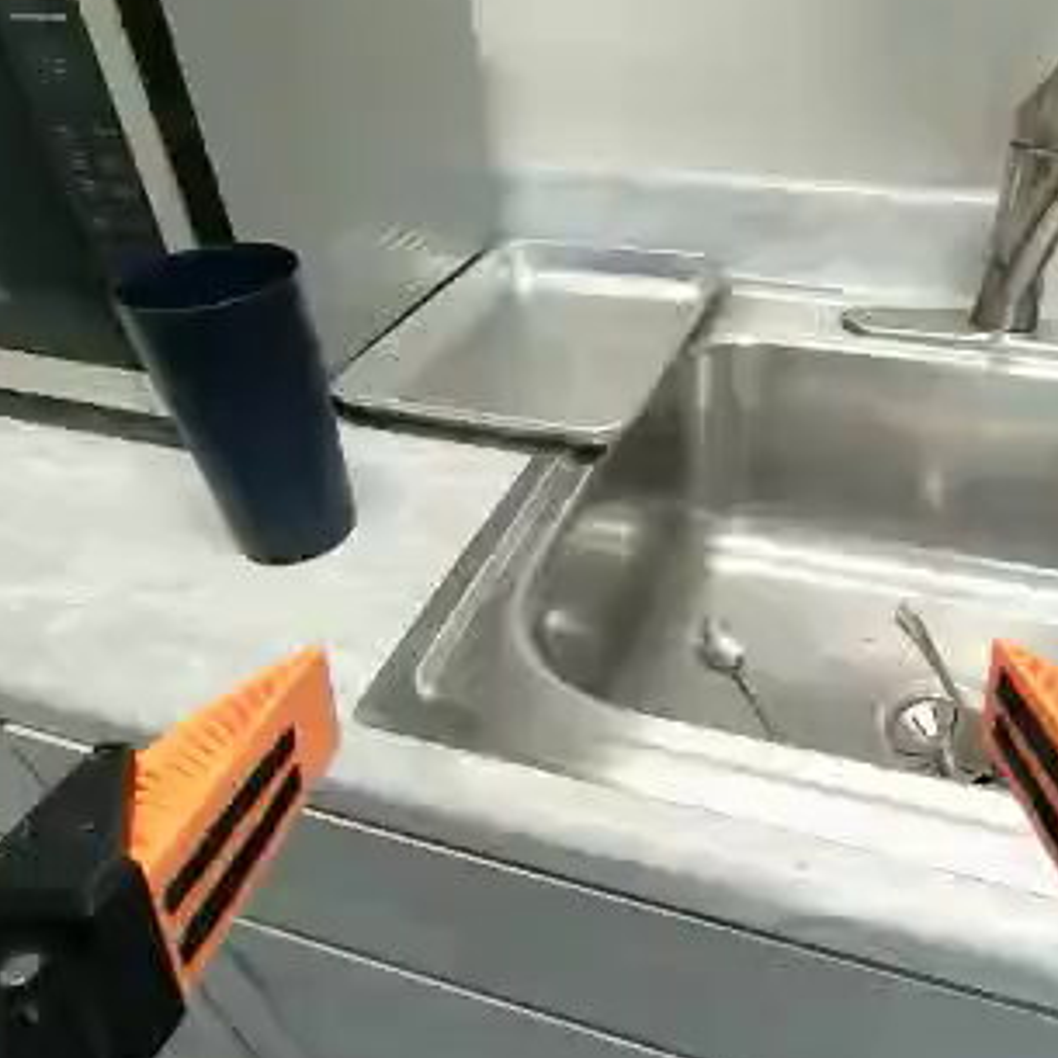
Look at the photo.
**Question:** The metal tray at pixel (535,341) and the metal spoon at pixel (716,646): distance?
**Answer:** 11.9 inches.

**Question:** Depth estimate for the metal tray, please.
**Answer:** 27.9 inches.

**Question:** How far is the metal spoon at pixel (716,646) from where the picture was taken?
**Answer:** 27.5 inches.

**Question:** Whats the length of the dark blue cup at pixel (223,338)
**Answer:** 7.1 inches.

